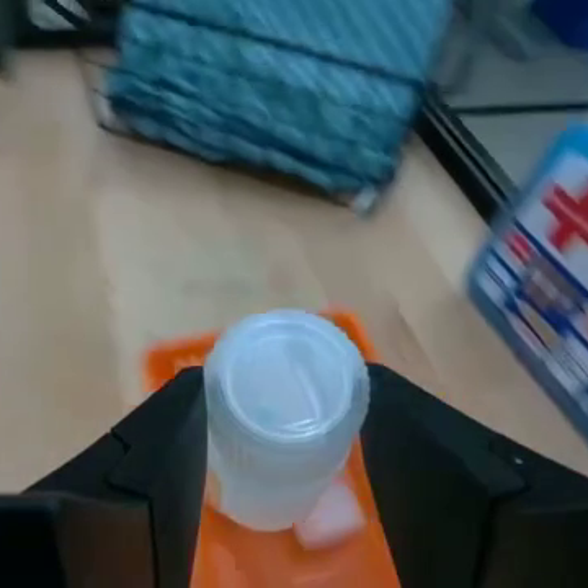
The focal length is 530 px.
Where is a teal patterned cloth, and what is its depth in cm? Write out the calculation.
Location: (224, 95)
Endpoints: (108, 96), (417, 96)
Span in pixels = 417 − 108 = 309 px
True span ≈ 23.2 cm
Depth = focal length × true span / span in pixels = 530 × 23.2 / 309 = 39.8 cm
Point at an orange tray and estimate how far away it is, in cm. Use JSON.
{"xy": [247, 557], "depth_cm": 24.6}
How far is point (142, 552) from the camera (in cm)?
5.7
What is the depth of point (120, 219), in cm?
37.7
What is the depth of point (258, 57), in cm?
36.5
